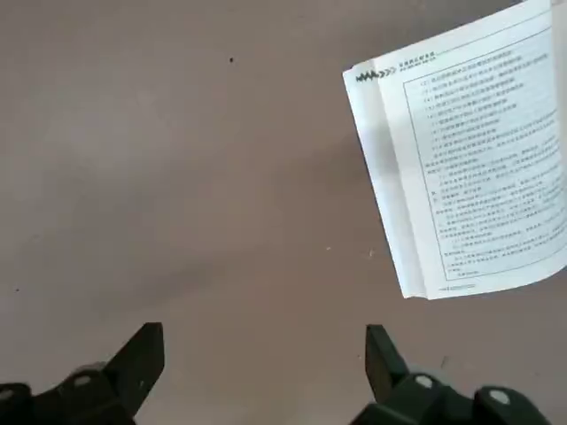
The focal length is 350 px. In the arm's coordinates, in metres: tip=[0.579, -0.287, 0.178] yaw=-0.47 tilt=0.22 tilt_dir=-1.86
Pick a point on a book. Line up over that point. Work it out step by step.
Book: at (469, 168)
Where the gripper would land: (271, 206)
Offset right in the picture ≈ 0.167 m
Offset up in the picture ≈ 0.041 m
Picture right, in the arm's axes = (cos(yaw), sin(yaw)) = (cos(-0.47), sin(-0.47)) = (0.892, -0.453)
Picture up, in the arm's axes = (-sin(yaw), cos(yaw)) = (0.453, 0.892)
Move = offset right · picture right + offset up · picture up = 0.167 · (0.892, -0.453) + 0.041 · (0.453, 0.892) = (0.168, -0.039) m
New position = tip + move = (0.579, -0.287) + (0.168, -0.039) = (0.747, -0.326) m
Distance to move = √(0.168² + (-0.039)²) = 0.172 m
Already lined up (within 0.02 m)? 0.172 ≥ 0.02, so no
